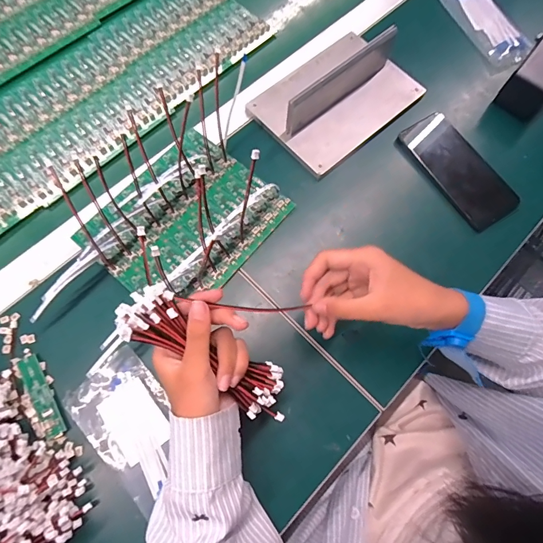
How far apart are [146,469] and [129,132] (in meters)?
0.382

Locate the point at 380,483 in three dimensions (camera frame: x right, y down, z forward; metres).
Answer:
(0.127, 0.248, 0.433)

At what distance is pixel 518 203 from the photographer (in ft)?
1.420

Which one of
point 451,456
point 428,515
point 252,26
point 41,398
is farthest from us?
point 252,26

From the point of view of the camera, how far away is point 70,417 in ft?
1.169

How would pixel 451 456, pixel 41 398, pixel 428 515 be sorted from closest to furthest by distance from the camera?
1. pixel 428 515
2. pixel 41 398
3. pixel 451 456

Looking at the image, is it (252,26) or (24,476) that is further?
(252,26)

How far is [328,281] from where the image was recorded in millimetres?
327

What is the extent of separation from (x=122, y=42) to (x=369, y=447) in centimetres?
62.6

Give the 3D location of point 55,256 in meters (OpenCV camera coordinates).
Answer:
(-0.245, -0.017, 0.420)

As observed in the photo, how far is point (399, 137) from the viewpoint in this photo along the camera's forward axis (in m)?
0.461

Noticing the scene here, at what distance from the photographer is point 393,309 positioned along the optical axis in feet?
0.973

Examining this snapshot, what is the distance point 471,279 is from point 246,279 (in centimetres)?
26.2

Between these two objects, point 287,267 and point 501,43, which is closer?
point 287,267

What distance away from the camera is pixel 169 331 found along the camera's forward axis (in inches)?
11.00

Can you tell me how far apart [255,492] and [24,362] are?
0.850 ft

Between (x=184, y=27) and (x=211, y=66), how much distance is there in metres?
0.078

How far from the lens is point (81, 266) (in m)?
0.368

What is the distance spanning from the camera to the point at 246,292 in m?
0.408

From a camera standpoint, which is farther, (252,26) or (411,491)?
(252,26)

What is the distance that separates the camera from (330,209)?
0.440 metres

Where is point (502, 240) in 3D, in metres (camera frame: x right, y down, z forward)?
(0.270, -0.036, 0.433)

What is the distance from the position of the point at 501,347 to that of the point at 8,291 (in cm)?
50.3
